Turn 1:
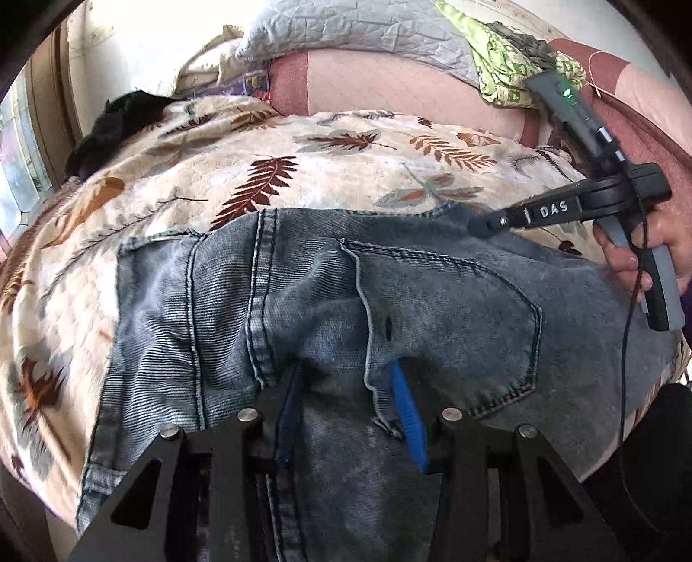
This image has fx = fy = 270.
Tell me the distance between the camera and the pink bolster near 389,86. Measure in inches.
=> 19.3
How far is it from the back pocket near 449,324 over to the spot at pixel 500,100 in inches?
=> 27.7
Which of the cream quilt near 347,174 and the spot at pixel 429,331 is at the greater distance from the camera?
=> cream quilt near 347,174
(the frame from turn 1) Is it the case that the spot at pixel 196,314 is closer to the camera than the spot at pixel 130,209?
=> yes
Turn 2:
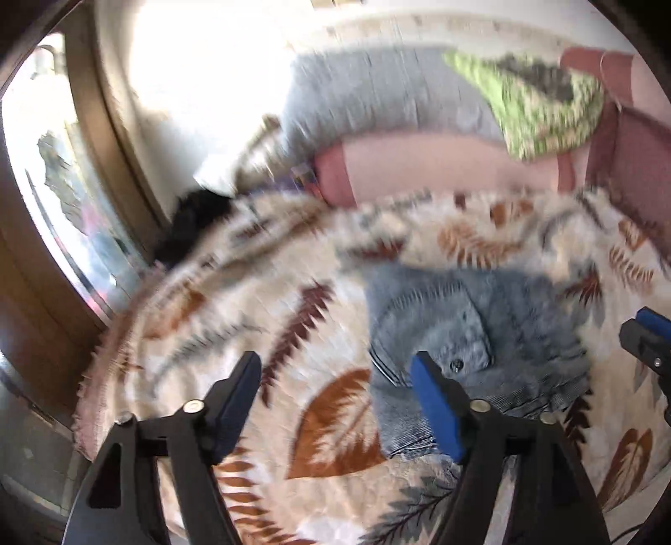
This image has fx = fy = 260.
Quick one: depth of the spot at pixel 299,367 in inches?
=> 12.3
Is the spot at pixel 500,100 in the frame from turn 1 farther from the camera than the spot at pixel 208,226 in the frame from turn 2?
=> no
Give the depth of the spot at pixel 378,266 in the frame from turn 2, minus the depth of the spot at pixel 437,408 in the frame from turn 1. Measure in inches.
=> 14.0
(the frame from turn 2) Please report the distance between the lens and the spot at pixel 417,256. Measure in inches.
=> 17.0
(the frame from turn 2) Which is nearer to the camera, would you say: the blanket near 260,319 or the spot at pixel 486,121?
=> blanket near 260,319
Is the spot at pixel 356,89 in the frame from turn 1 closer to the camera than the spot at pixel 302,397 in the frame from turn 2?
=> no
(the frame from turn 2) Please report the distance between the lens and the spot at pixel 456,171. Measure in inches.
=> 22.5
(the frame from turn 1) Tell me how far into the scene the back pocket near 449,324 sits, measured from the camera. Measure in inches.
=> 5.1
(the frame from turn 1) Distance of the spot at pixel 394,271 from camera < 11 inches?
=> yes
